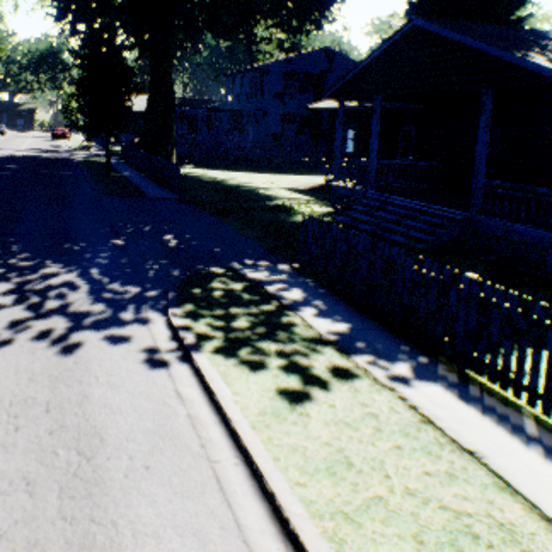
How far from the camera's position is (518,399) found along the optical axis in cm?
744

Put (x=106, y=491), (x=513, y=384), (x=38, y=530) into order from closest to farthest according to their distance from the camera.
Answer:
(x=38, y=530) → (x=106, y=491) → (x=513, y=384)

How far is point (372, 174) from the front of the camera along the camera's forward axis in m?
20.1

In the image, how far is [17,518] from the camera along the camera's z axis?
432 centimetres

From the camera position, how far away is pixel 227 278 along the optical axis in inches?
431

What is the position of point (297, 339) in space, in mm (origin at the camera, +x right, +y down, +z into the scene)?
(234, 844, 8293)

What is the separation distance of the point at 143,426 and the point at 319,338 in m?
3.37

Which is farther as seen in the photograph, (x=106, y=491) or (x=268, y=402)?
(x=268, y=402)

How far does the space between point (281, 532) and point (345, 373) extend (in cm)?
288

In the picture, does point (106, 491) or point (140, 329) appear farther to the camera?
point (140, 329)

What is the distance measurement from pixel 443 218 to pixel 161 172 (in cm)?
1426

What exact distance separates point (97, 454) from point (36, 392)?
1.34m

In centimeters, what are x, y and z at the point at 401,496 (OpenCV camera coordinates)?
(96, 175, 523)

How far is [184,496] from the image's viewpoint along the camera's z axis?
4921 millimetres

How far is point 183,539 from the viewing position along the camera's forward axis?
447 cm

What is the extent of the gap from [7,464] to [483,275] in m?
11.4

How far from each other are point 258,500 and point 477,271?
10569mm

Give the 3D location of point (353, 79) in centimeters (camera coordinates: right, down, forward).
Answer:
(288, -744, 2035)

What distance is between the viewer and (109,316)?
8527 mm

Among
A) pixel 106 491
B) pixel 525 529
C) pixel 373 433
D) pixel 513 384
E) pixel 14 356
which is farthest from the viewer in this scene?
pixel 513 384

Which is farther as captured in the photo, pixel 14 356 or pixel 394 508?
pixel 14 356

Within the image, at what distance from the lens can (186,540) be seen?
4462mm

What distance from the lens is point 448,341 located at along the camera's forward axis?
8.42 m
